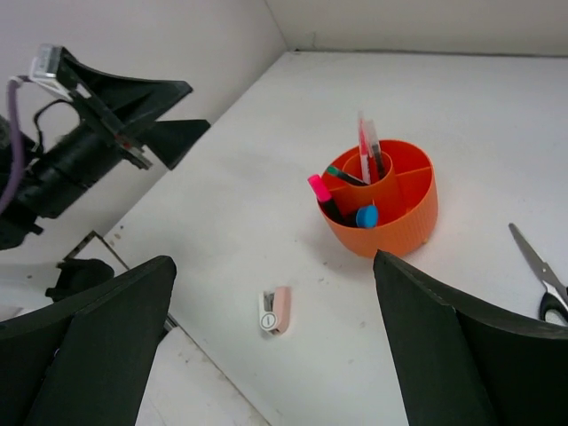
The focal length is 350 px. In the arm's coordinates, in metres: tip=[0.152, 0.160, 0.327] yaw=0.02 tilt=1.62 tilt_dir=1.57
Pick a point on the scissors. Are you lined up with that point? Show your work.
Scissors: at (555, 299)
Spot straight below the gripper: (404, 421)
Offset right in the picture ≈ 0.178 m
Offset up in the picture ≈ 0.093 m
Picture right, in the arm's axes = (cos(yaw), sin(yaw)) = (cos(0.02), sin(0.02)) = (1.000, 0.020)
Picture up, in the arm's axes = (-sin(yaw), cos(yaw)) = (-0.020, 1.000)
Move = offset right × picture right + offset up × picture up = 0.178 × (1.000, 0.020) + 0.093 × (-0.020, 1.000) = (0.176, 0.097) m
Target = tip + move = (0.152, 0.160) + (0.176, 0.097) = (0.328, 0.257) m
Length of the move = √(0.176² + 0.097²) = 0.201 m
Lined up (within 0.02 m)? 0.201 ≥ 0.02, so no
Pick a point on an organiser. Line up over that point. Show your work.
Organiser: at (405, 195)
Spot straight below the gripper: (404, 421)
Offset right in the picture ≈ 0.066 m
Offset up in the picture ≈ 0.223 m
Picture right, in the arm's axes = (cos(yaw), sin(yaw)) = (cos(0.02), sin(0.02)) = (1.000, 0.020)
Picture up, in the arm's axes = (-sin(yaw), cos(yaw)) = (-0.020, 1.000)
Move = offset right × picture right + offset up × picture up = 0.066 × (1.000, 0.020) + 0.223 × (-0.020, 1.000) = (0.062, 0.224) m
Target = tip + move = (0.152, 0.160) + (0.062, 0.224) = (0.214, 0.384) m
Length of the move = √(0.062² + 0.224²) = 0.232 m
Lined up before the move (within 0.02 m)? 0.232 ≥ 0.02, so no
